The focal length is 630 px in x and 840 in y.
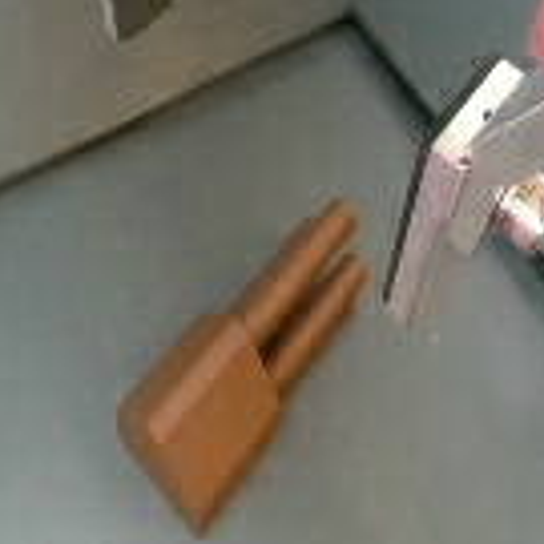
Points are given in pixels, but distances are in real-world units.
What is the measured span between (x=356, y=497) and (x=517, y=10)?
17.6 cm

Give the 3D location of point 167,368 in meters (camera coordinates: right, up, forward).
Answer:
(-0.035, -0.024, 0.207)

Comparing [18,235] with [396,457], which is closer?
[396,457]

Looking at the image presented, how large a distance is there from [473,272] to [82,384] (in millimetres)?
165

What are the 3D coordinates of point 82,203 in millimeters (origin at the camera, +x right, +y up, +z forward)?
(-82, 22, 267)

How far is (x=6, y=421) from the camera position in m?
0.22

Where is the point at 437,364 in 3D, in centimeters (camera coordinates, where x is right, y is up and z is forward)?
(6.5, -2.7, 25.2)

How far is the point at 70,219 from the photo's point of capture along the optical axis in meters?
0.26

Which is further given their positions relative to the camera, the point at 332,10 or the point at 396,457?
the point at 332,10

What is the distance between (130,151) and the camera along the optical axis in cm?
28.2

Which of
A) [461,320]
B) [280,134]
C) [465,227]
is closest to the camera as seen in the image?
[465,227]

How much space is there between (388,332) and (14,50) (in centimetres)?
17.7

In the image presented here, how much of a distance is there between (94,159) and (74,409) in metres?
0.09

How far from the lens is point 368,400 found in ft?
0.80

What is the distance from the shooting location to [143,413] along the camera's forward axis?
0.637ft

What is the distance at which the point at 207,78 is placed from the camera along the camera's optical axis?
0.964 ft

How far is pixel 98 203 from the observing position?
0.27m

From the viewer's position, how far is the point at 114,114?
0.28 meters

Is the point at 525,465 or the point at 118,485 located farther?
the point at 525,465

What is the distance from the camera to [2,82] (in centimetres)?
25.2

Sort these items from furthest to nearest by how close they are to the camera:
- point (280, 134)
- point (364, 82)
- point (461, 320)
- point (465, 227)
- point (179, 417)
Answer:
point (364, 82) > point (280, 134) > point (461, 320) > point (179, 417) > point (465, 227)

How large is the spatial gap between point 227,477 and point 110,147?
135 mm

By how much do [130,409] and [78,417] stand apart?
0.04m
